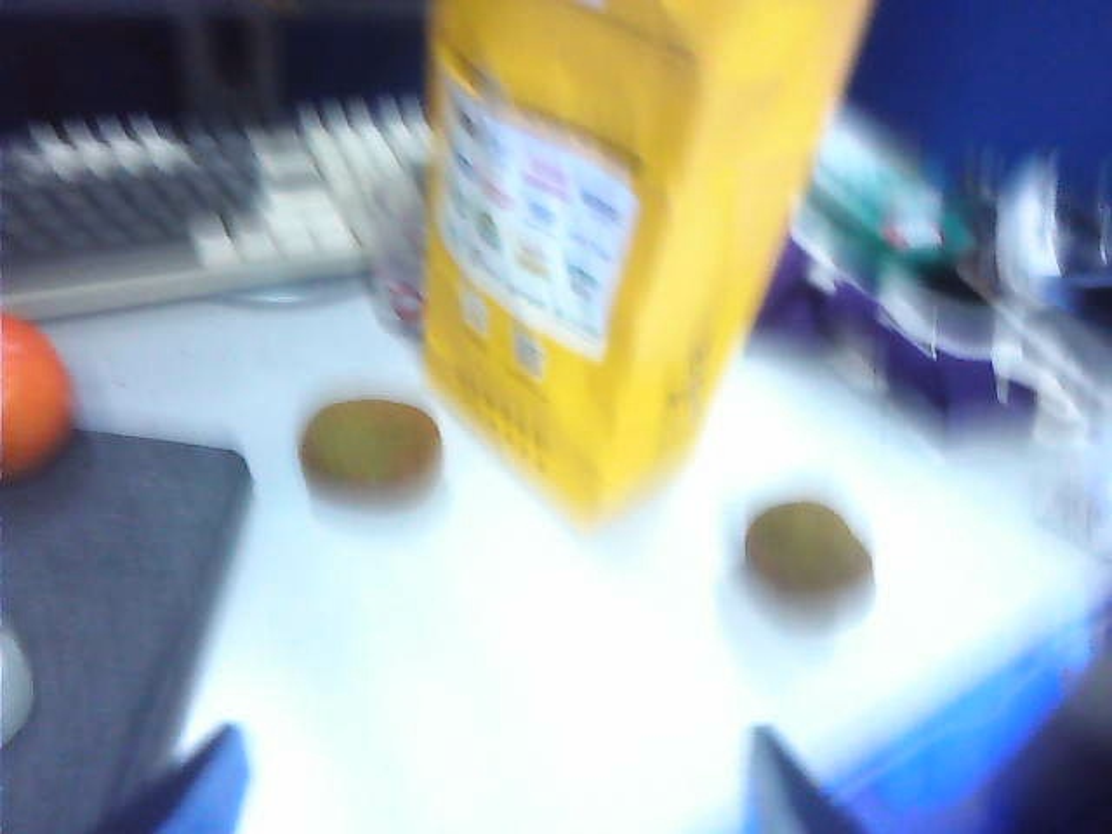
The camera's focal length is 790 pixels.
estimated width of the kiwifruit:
4.9 centimeters
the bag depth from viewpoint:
31.9 centimeters
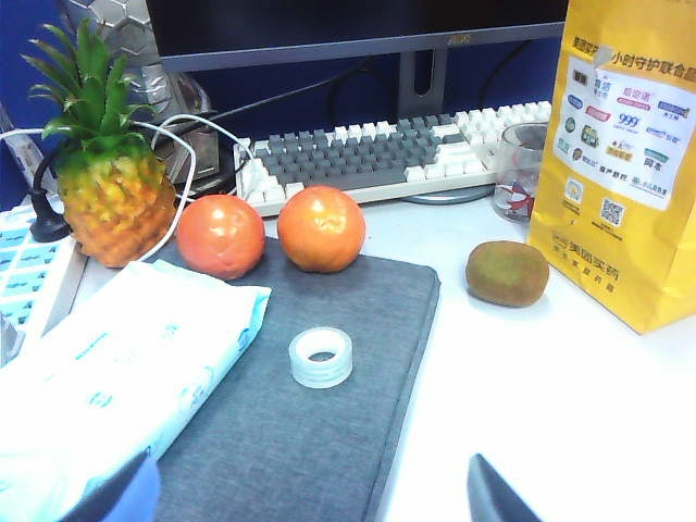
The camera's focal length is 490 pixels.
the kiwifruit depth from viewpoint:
42.7 centimeters
